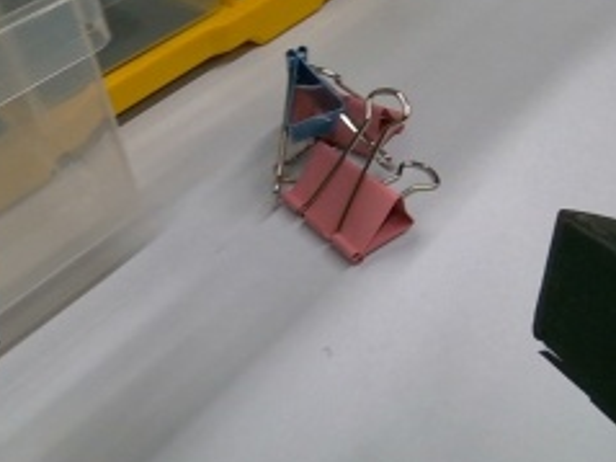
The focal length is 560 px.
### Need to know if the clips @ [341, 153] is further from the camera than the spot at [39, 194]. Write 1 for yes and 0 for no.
1

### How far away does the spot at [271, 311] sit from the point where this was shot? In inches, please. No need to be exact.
Approximately 7 in

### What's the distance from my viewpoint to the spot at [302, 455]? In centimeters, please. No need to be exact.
Approximately 15 cm

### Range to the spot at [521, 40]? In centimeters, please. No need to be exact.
Approximately 29 cm

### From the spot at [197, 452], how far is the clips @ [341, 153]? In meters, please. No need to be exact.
Approximately 0.11 m

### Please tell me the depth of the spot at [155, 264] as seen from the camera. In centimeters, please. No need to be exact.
Approximately 20 cm

